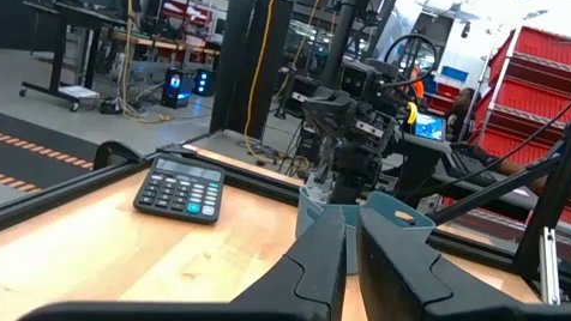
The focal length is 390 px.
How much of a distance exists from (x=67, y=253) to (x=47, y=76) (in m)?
5.074

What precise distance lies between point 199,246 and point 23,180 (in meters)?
2.119

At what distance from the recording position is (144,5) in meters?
4.815

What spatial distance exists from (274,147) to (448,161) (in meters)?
2.746

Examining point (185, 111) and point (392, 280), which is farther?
point (185, 111)

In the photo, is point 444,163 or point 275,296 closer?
point 275,296

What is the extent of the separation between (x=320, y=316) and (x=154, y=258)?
463 millimetres

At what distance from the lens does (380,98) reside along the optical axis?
1.949 ft

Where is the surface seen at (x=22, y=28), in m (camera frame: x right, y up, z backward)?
(-2.784, 1.412, -4.351)

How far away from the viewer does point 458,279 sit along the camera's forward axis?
0.062m

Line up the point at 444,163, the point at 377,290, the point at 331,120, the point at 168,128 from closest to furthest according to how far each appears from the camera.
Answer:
the point at 377,290 < the point at 331,120 < the point at 444,163 < the point at 168,128

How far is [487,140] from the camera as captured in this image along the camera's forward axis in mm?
2220

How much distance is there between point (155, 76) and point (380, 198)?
14.828ft

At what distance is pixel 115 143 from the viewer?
0.708 meters

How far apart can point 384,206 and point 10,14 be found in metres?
4.865

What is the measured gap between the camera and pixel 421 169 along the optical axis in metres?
1.128

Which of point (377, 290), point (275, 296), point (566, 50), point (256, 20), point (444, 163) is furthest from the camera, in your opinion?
point (256, 20)

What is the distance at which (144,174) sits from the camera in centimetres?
69.3

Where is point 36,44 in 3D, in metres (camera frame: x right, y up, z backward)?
(-2.794, 1.309, -4.607)

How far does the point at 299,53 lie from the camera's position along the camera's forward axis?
4.169 m

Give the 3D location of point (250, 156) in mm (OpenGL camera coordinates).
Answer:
(-304, 38, -3506)

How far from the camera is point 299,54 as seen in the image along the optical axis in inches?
163.70

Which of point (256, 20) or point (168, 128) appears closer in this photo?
point (256, 20)
